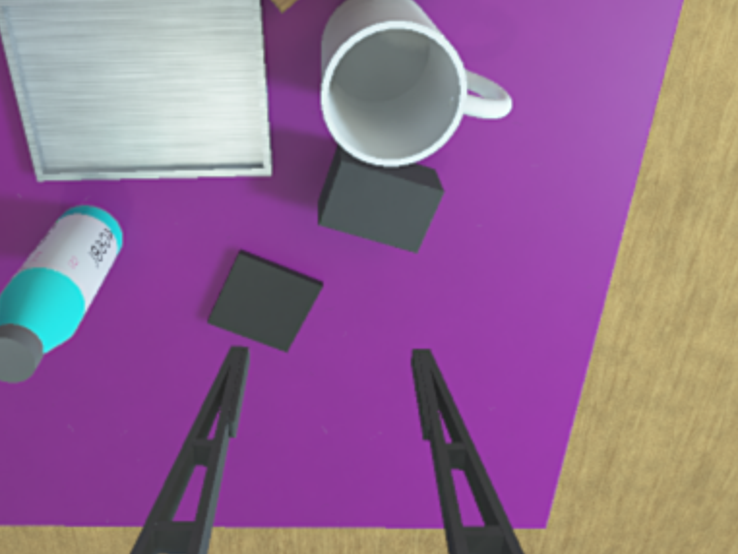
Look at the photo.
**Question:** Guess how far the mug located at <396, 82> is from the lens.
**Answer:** 43 centimetres

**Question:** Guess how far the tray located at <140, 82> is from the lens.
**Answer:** 42 centimetres

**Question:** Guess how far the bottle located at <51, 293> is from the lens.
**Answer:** 38 centimetres

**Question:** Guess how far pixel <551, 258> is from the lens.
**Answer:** 51 centimetres

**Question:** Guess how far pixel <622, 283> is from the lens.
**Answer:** 163 centimetres

